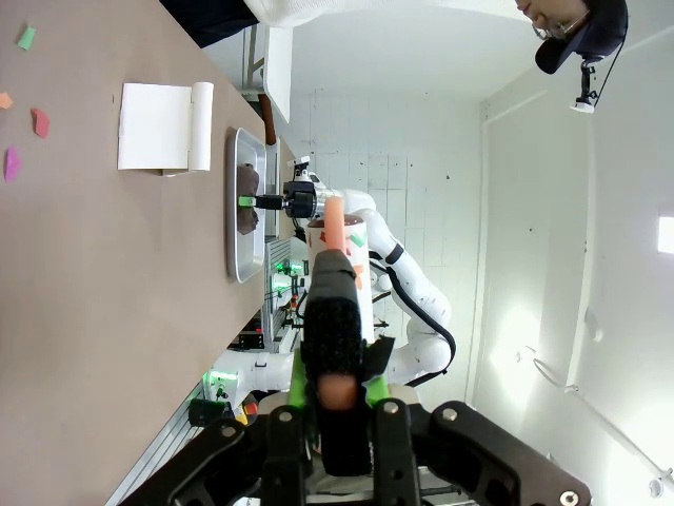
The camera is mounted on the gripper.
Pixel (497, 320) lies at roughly 3.6 meters from the camera.
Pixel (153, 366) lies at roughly 0.5 meters from the camera.
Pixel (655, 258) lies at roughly 1.5 meters from the camera.
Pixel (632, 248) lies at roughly 1.7 meters from the camera.
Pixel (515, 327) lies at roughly 3.2 meters from the camera.
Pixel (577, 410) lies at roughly 2.1 meters from the camera.
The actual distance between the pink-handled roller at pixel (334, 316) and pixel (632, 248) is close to 2.2 meters.
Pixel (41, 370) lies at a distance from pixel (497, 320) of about 3.9 meters.
